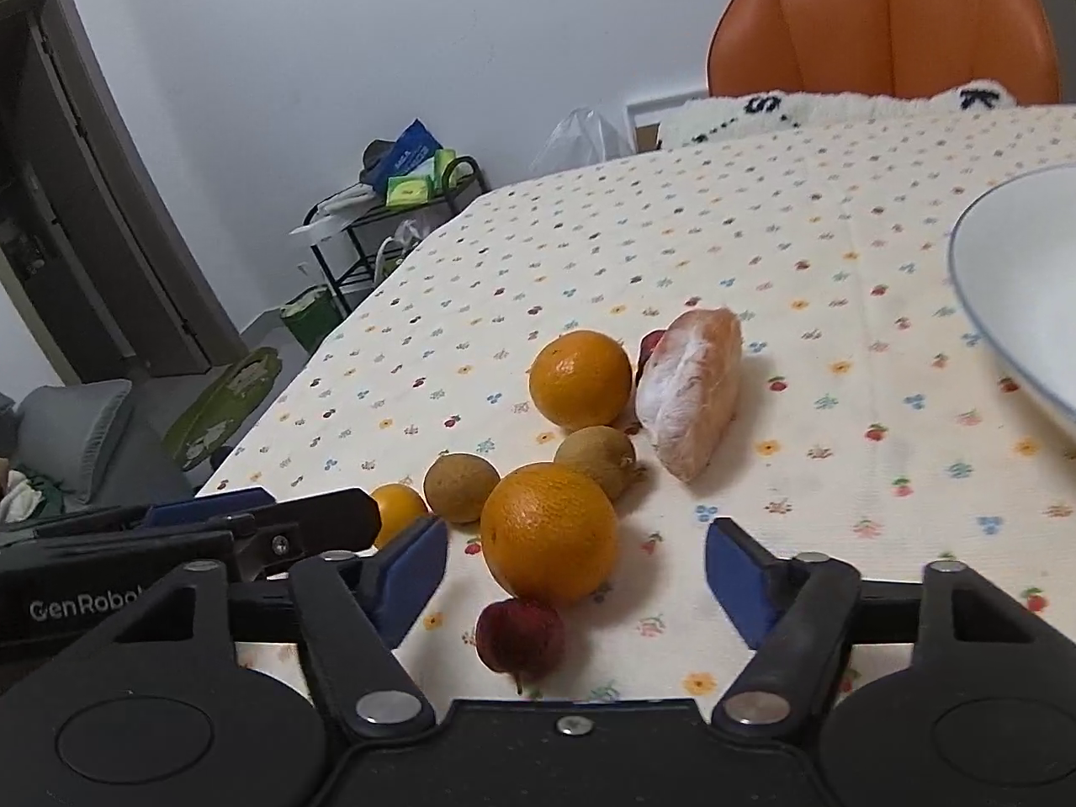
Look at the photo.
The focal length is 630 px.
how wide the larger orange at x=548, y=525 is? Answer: The larger orange at x=548, y=525: about 3.9 cm.
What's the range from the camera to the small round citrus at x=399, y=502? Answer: Roughly 21.4 cm.
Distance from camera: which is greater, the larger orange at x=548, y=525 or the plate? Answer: It would be the plate.
